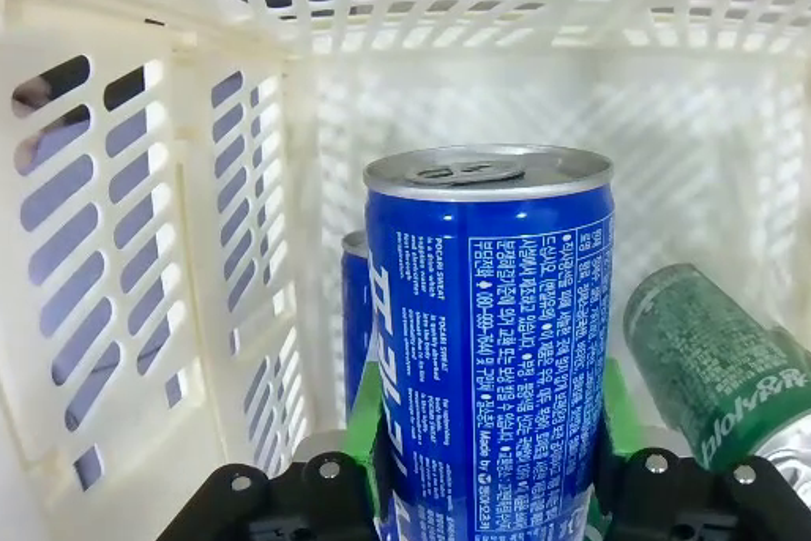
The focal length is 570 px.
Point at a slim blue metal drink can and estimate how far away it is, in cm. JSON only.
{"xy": [486, 363], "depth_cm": 10.2}
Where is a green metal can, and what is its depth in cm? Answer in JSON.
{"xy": [751, 379], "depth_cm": 13.1}
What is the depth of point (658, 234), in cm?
23.2
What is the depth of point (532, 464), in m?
0.107
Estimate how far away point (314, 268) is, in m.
0.244
